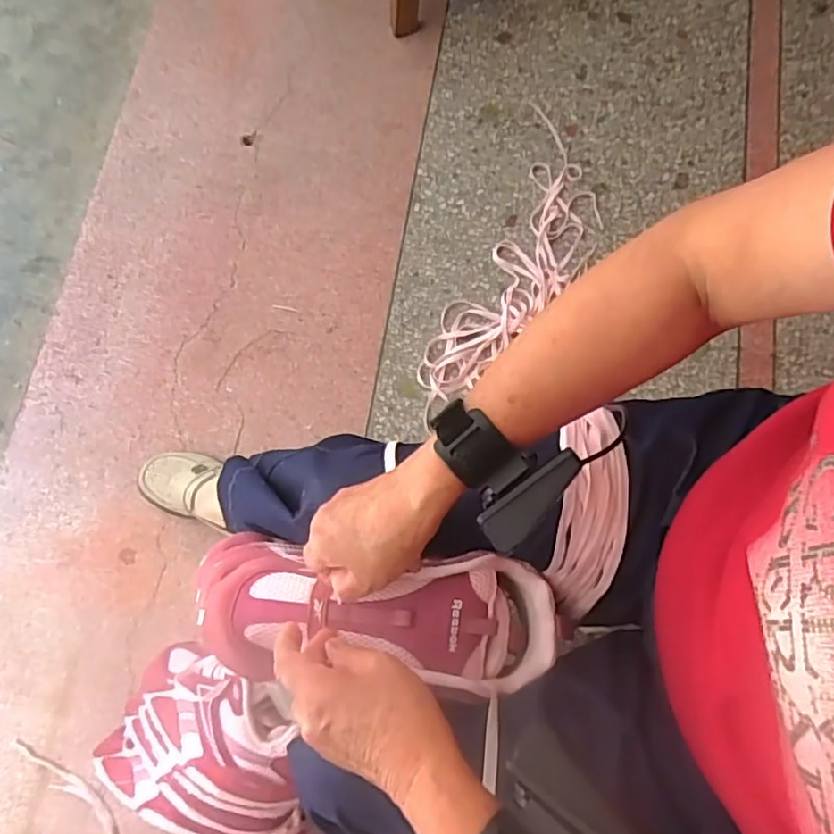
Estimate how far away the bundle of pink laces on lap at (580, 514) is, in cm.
47.1
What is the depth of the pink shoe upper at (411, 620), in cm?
46.8
